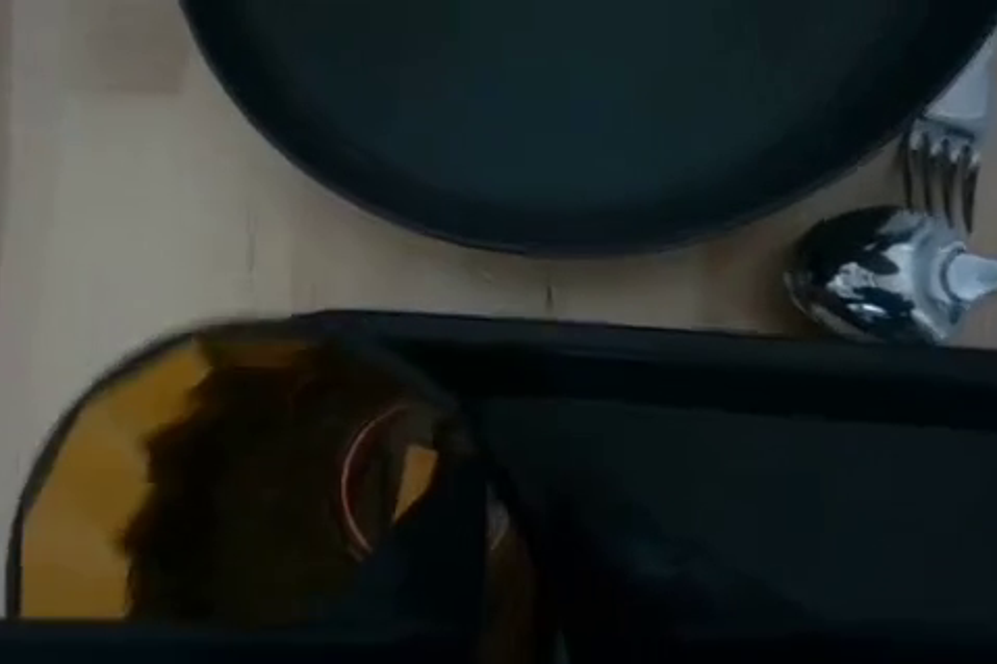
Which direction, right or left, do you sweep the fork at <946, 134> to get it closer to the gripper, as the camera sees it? Left.
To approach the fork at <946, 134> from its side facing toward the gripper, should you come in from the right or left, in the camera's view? Left.
